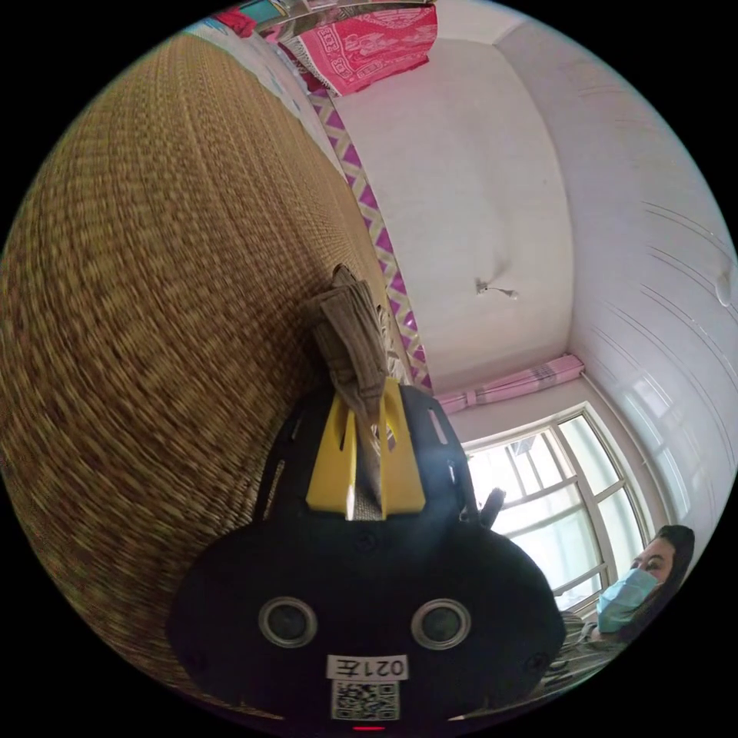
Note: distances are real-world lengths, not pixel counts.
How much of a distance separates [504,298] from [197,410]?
3.052m

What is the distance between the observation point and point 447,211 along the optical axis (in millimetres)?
1762

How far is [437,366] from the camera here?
3118 mm

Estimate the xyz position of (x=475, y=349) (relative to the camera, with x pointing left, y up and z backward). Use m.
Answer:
(-1.508, 0.383, -2.895)

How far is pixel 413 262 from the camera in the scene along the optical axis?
217.4cm

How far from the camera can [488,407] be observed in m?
2.994

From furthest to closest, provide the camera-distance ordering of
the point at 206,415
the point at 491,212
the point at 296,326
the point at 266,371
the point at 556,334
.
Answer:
the point at 556,334 > the point at 491,212 > the point at 296,326 > the point at 266,371 > the point at 206,415

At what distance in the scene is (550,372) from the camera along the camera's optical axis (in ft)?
8.712

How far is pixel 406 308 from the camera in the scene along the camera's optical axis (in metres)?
2.526

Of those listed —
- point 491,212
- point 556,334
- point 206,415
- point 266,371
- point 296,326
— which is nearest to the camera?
point 206,415

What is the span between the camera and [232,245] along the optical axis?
150 mm

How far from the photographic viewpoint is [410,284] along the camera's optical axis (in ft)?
7.701

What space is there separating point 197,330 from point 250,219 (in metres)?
0.157

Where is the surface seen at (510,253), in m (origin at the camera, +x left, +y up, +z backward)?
(-1.605, 1.408, -1.955)

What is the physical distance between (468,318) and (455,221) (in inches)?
48.17

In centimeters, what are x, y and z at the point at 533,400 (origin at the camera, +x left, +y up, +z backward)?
(-247.1, -37.6, -274.3)

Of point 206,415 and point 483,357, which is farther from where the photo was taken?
point 483,357

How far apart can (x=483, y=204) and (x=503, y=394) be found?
100.11 inches

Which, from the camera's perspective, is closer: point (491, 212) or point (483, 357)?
point (491, 212)

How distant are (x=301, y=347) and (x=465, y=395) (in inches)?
124.46

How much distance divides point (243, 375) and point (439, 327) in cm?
281.7

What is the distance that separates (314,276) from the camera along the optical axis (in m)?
0.328

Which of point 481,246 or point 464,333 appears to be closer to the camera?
point 481,246
